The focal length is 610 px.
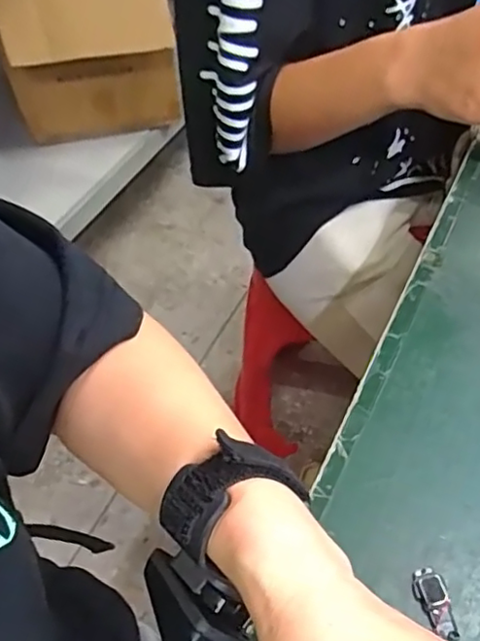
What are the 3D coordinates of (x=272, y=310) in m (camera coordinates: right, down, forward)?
(0.052, -0.008, 0.927)

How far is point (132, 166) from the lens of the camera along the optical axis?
1.55 meters

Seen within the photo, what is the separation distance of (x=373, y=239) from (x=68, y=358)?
0.50 m

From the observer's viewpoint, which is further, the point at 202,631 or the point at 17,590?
the point at 17,590

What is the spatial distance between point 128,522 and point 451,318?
841 millimetres

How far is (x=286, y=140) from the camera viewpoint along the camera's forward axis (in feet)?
2.09

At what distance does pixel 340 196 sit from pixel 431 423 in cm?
43.7

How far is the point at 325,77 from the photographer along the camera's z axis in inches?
22.23

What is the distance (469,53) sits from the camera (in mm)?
459

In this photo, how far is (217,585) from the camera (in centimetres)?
24.3

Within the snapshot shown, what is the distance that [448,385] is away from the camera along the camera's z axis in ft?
1.27

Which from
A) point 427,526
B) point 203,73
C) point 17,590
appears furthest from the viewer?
point 203,73

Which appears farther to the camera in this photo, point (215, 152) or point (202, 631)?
point (215, 152)

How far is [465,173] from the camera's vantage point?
55.8 centimetres

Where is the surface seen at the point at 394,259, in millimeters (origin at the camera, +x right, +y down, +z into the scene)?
(189, -69, 749)

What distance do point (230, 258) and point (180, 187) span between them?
0.32 meters

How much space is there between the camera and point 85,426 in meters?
0.31

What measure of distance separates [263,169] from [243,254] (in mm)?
724

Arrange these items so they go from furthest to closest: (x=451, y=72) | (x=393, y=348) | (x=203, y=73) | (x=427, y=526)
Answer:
(x=203, y=73), (x=451, y=72), (x=393, y=348), (x=427, y=526)

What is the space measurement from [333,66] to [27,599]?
1.526 ft

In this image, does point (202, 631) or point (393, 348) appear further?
point (393, 348)

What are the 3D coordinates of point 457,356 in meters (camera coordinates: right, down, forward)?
(0.148, 0.025, 0.405)

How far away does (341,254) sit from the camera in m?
0.72
